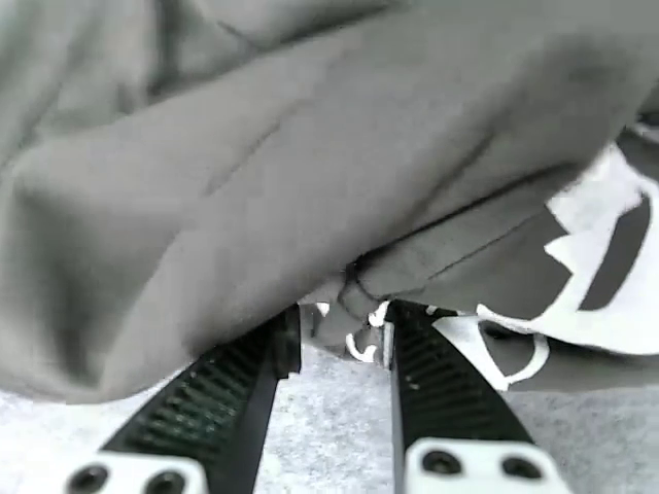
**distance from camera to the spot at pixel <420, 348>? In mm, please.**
126 millimetres or so.

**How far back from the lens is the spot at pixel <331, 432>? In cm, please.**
Around 17.7 centimetres.

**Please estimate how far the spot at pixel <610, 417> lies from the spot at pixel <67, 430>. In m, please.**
Close to 0.208 metres.

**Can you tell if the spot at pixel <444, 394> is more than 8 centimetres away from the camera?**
Yes

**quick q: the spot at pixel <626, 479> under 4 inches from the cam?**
No

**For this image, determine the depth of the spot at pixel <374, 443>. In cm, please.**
Estimated at 17.7 centimetres.

